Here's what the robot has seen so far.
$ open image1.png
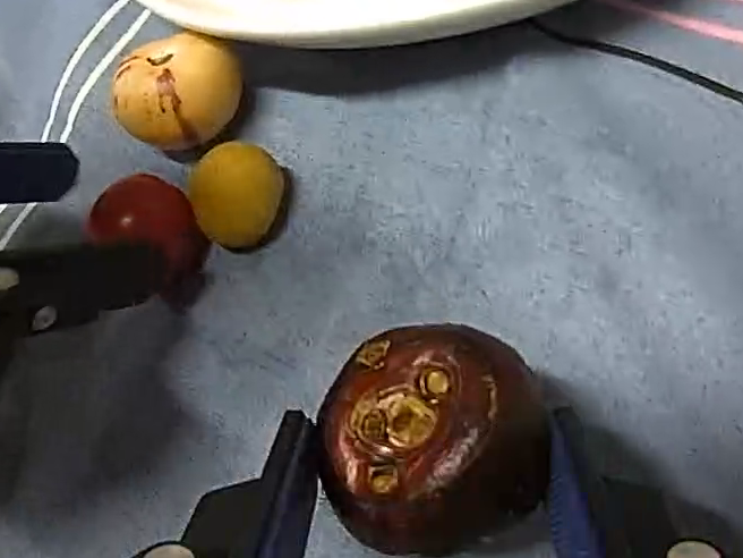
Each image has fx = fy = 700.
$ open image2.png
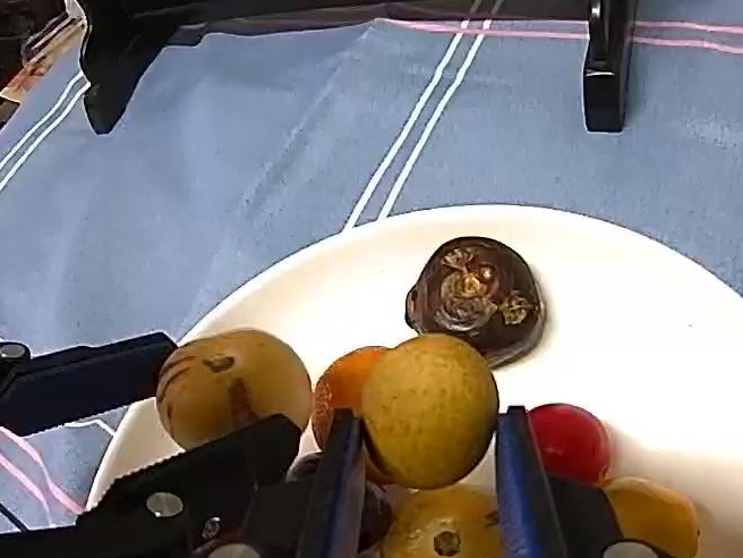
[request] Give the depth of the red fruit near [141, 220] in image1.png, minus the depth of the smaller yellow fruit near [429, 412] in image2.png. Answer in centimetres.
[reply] 5.6 cm
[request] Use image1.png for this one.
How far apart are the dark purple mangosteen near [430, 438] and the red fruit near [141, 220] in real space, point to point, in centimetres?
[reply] 10.4 cm
